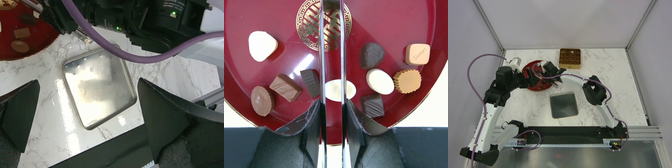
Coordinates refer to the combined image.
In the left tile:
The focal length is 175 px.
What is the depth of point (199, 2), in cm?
22.3
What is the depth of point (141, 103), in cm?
14.1
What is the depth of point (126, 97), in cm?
50.7
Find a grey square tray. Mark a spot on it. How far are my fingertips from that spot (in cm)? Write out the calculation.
Where the fingertips would meet: at (87, 83), depth ~ 14.9 cm
Grey square tray: at (98, 88), depth ~ 46.9 cm
Forward = object depth - fingertip depth = 46.9 - 14.9 = 32.0 cm
Right of the fingertips ~ 2.5 cm
Down from the fingertips ~ 5.3 cm
Total distance = sqrt(forward**2 + right**2 + down**2) = sqrt(32.0**2 + 2.5**2 + 5.3**2) = 32.5 cm
